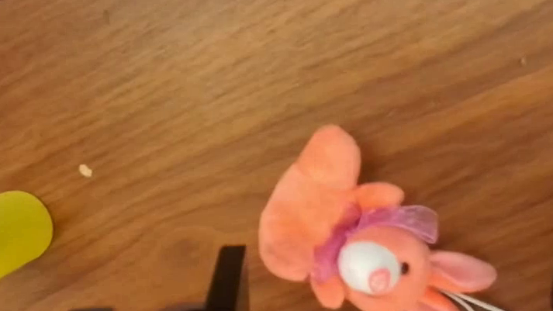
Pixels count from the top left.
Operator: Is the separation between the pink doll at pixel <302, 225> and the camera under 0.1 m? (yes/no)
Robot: No.
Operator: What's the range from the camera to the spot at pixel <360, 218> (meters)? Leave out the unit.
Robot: 0.195
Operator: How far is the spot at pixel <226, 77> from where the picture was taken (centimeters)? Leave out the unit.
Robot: 21.9
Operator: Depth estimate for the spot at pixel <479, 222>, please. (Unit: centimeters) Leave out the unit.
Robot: 20.7
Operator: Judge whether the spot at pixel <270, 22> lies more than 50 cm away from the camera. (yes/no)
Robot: No.
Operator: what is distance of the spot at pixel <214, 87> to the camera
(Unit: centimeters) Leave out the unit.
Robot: 22.1
